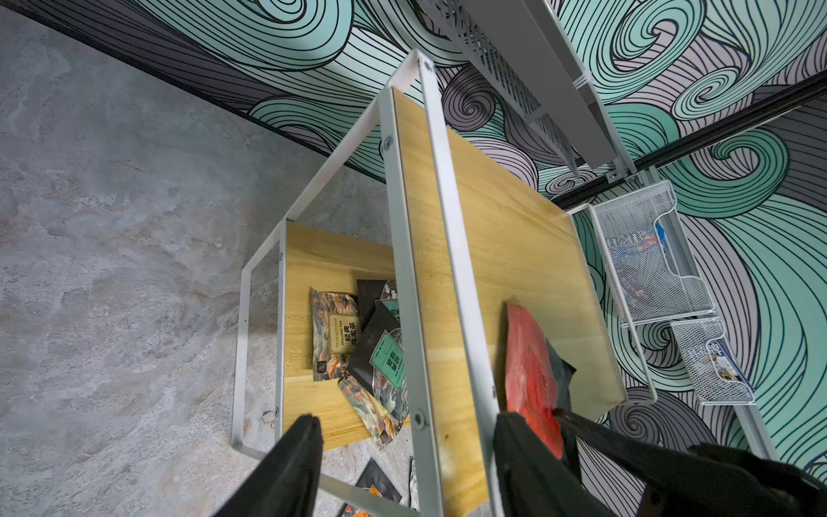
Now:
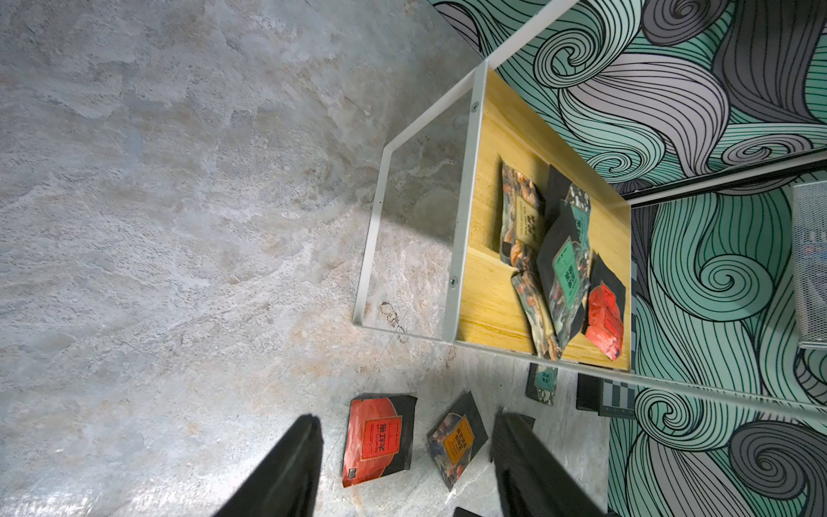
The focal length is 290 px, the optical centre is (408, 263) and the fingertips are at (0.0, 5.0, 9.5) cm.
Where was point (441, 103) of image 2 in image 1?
[269, 241]
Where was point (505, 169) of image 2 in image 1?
[318, 297]
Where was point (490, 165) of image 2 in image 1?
[301, 299]
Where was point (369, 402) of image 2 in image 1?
out of view
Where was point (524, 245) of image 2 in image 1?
[341, 355]
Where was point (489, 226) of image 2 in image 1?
[307, 350]
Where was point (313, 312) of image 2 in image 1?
[184, 453]
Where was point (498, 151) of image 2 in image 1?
[309, 285]
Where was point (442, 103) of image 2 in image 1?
[270, 241]
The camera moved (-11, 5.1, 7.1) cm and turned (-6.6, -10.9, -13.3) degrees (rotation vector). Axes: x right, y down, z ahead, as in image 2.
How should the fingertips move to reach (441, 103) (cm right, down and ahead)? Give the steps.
In image 1: (269, 241)
Lens distortion: small
Corrected for the turn = (269, 241) rotated by (6.6, 10.9, 13.3) degrees = (341, 186)
Parallax in x = 341 - 441 = -100 px
Pixels from centre = 341 - 408 = -67 px
Depth = (focal length * move right - pixels from centre * move ahead) / parallax = (290 * (-11) - (-67) * 7.1) / (-100) = (-3190 - (-475.7)) / (-100) = -2714.3 / (-100) = 27.1 cm
Right of the camera ≈ 3.1 cm
Down from the camera ≈ -14.0 cm
From the fingertips = (right, down, depth) - fingertips = (3.1, -14.0, 27.1) - (0.0, 5.0, 9.5) = (3.1, -19.0, 17.6) cm
Between the fingers? no
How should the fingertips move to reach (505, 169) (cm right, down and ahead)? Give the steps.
In image 1: (318, 297)
Lens distortion: small
Corrected for the turn = (318, 297) rotated by (6.6, 10.9, 13.3) degrees = (374, 249)
Parallax in x = 374 - 505 = -131 px
Pixels from centre = 374 - 408 = -34 px
Depth = (focal length * move right - pixels from centre * move ahead) / parallax = (290 * (-11) - (-34) * 7.1) / (-131) = (-3190 - (-241.4)) / (-131) = -2948.6 / (-131) = 22.5 cm
Right of the camera ≈ 7.6 cm
Down from the camera ≈ -6.8 cm
From the fingertips = (right, down, depth) - fingertips = (7.6, -6.8, 22.5) - (0.0, 5.0, 9.5) = (7.6, -11.8, 13.0) cm
Between the fingers? no
